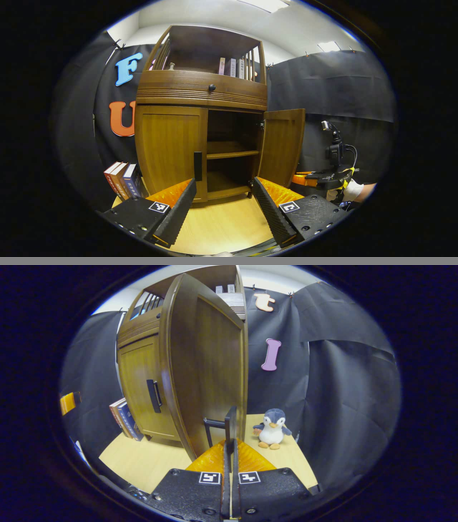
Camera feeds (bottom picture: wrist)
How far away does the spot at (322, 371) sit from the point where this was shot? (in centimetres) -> 61.7 cm.
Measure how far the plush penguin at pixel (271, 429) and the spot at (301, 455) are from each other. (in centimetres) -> Straight line: 23.4 cm.
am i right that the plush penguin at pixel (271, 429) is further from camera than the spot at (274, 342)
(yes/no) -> no
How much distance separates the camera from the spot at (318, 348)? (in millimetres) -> The spot at (318, 348) sits about 600 mm away.
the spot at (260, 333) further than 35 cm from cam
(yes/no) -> yes
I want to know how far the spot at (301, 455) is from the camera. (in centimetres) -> Maybe 39.7 cm.
